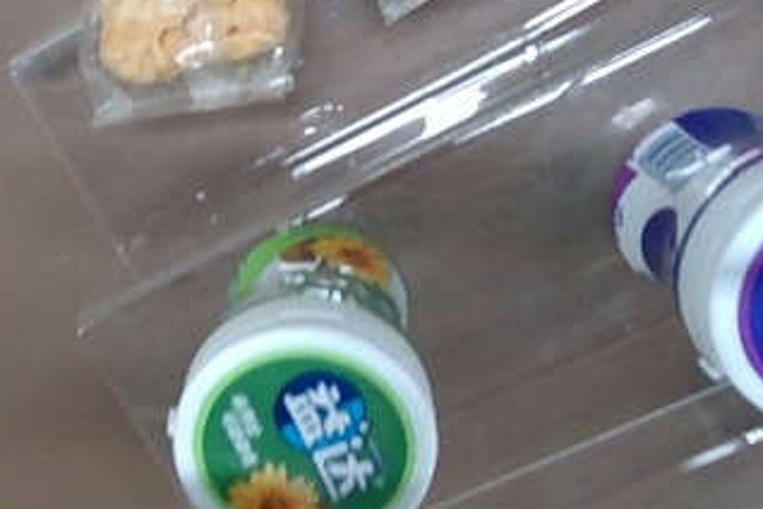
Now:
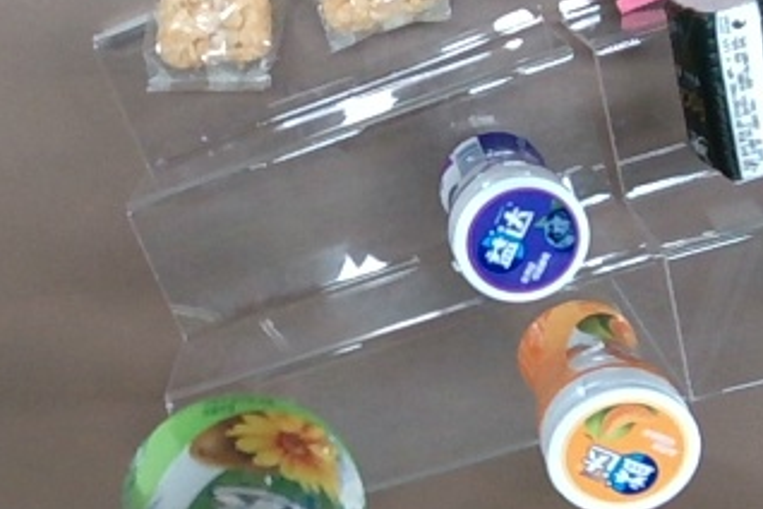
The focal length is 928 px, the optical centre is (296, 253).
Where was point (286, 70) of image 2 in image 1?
[318, 68]
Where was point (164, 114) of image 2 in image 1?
[134, 166]
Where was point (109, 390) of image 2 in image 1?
out of view
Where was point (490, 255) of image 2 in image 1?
out of view
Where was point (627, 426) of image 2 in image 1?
out of view
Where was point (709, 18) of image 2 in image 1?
out of view
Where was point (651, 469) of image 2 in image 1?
out of view
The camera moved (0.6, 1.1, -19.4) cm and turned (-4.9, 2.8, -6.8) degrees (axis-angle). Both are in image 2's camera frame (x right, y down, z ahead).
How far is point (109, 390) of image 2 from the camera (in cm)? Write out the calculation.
Same point in image 1: out of view, so can't triangulate
Depth ≈ 60.1 cm
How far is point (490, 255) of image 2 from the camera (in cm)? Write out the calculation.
Same point in image 1: out of view, so can't triangulate
Depth ≈ 37.5 cm
